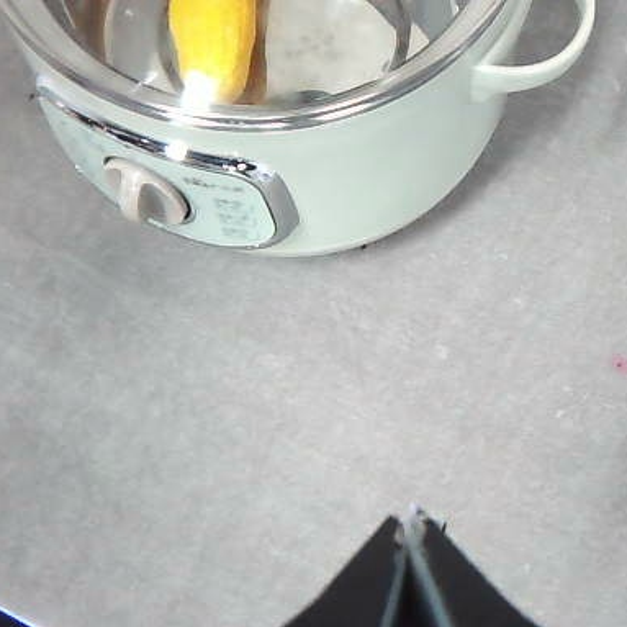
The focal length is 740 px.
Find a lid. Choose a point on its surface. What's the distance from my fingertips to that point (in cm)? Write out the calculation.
Where the fingertips would meet: at (415, 532), depth ~ 13.4 cm
Lid: at (241, 64), depth ~ 35.6 cm
Ahead = object depth - fingertip depth = 35.6 - 13.4 = 22.2 cm
Right of the fingertips ~ -8.4 cm
Down from the fingertips ~ -18.3 cm
Total distance = sqrt(ahead**2 + right**2 + down**2) = sqrt(22.2**2 + (-8.4)**2 + (-18.3)**2) = 30.0 cm
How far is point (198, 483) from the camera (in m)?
0.387
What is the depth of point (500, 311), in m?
0.417
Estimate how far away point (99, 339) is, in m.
0.404
